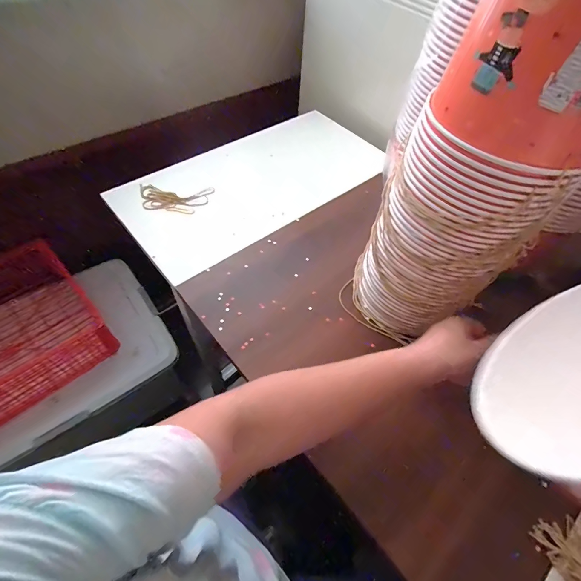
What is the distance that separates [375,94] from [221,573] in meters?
1.230

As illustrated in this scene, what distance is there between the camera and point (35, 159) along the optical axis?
0.638 m

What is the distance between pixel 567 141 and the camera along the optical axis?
260 millimetres

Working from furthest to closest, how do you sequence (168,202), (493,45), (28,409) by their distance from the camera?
(28,409), (168,202), (493,45)

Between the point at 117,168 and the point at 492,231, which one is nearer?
the point at 492,231

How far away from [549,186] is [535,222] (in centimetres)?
5.1

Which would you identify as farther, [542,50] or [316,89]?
[316,89]

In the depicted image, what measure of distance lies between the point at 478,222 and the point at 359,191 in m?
0.349

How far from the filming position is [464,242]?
35.2 cm

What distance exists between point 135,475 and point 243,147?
0.714 metres

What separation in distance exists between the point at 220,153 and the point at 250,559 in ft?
2.415

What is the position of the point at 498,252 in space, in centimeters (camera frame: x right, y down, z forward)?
(22.5, -4.1, 36.0)

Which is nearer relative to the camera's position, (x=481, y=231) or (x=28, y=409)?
(x=481, y=231)

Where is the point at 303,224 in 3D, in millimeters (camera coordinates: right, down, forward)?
(24, -126, 630)

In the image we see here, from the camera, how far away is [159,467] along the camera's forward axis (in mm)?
235

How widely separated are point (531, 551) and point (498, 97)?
454mm

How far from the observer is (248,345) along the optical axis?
0.482m

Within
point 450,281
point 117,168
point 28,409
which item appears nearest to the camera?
point 450,281

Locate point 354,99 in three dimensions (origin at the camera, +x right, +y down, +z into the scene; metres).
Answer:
(0.207, -0.621, 1.078)

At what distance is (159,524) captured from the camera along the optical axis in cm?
22.1

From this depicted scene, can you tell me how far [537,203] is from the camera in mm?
297

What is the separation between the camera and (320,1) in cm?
85.3

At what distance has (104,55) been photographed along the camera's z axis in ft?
2.017
